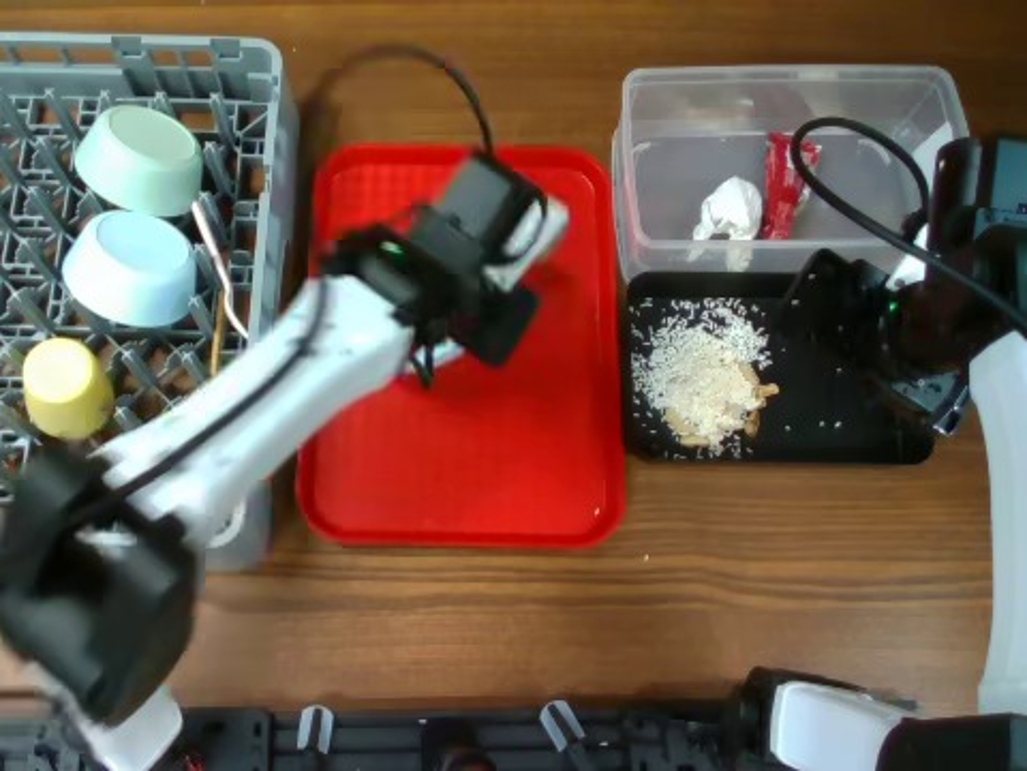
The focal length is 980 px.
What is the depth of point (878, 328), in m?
0.61
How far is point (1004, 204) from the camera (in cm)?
52.6
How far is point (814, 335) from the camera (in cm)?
64.2
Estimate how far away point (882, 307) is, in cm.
61.8
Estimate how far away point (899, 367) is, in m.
0.61
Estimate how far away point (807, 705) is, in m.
0.64
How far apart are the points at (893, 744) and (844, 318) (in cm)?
28.0
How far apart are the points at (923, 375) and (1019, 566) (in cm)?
19.6
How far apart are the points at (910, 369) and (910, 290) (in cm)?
4.9
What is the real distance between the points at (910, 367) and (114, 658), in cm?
48.7
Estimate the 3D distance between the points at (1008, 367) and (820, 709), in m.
0.27
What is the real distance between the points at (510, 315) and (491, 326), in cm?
1.7
